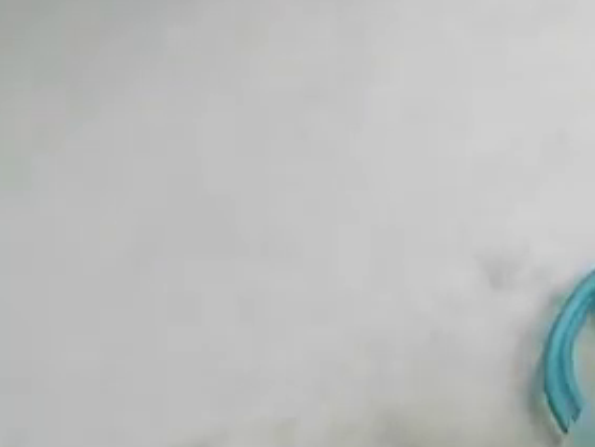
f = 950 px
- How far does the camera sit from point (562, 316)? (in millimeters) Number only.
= 334
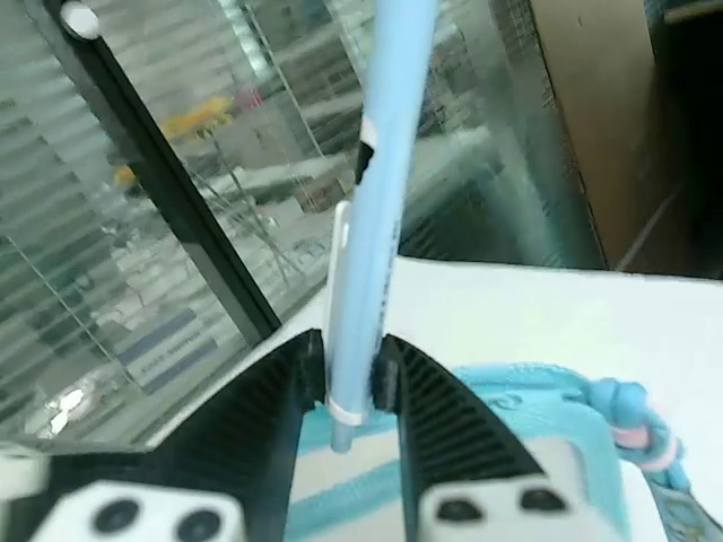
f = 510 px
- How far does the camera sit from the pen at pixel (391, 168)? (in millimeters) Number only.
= 103
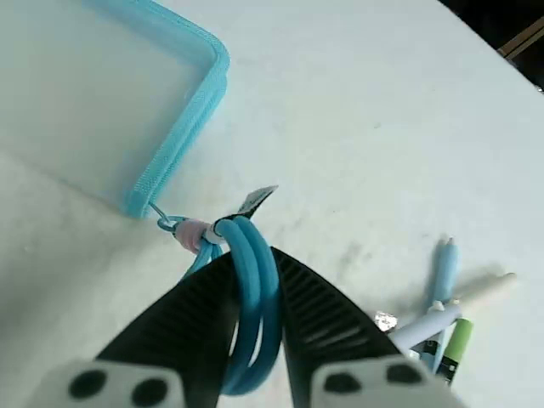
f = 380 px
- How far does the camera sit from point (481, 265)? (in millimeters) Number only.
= 272
